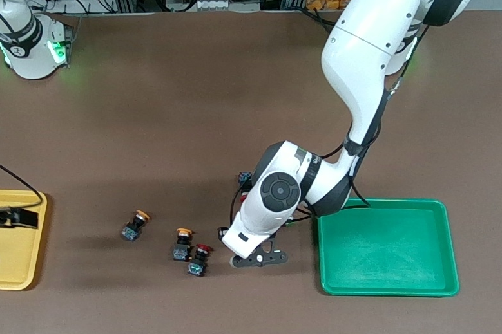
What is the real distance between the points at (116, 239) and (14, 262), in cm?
26.7
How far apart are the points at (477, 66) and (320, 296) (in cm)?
87.7
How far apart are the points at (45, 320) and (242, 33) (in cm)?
100.5
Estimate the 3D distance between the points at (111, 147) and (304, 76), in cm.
61.0
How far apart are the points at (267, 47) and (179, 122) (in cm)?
37.5
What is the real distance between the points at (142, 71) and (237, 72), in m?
0.29
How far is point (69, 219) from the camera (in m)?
1.12
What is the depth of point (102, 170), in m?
1.17
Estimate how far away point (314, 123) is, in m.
1.21
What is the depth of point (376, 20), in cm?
64.5
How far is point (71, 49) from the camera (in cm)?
132.3
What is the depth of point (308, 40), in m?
1.31
